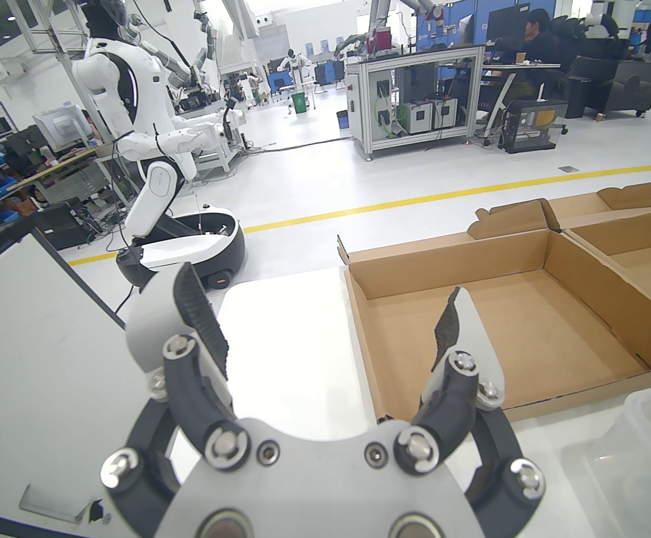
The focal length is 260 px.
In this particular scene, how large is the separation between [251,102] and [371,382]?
7168 mm

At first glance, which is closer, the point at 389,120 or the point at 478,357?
the point at 478,357

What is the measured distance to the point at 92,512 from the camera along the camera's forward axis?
0.290 m

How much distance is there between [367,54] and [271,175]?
1.625 metres

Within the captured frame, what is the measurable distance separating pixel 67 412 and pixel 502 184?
8.628 feet

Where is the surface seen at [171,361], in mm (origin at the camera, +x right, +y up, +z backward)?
(-48, -29, -76)

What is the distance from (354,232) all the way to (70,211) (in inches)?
108.61

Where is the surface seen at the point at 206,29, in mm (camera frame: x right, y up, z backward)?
(-1552, 3134, -3148)

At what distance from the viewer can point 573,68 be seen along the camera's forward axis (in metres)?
2.289

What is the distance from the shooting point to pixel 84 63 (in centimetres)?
84.0

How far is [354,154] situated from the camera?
304.5cm

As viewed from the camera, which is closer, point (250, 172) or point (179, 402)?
point (179, 402)

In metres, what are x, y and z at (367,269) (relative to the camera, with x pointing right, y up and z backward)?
(0.064, 0.000, -0.392)

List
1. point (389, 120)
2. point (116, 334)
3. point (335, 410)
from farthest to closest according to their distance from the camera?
point (389, 120)
point (116, 334)
point (335, 410)

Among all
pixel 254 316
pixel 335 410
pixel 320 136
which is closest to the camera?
pixel 335 410

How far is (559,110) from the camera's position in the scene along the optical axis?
7.726 ft

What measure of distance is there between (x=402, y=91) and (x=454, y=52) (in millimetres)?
630

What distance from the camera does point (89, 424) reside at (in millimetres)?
389

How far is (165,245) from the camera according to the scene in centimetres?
141.8

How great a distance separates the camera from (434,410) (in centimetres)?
6.9

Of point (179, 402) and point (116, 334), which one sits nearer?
point (179, 402)

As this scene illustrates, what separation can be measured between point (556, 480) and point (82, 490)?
61.0 centimetres

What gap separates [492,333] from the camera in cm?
32.5
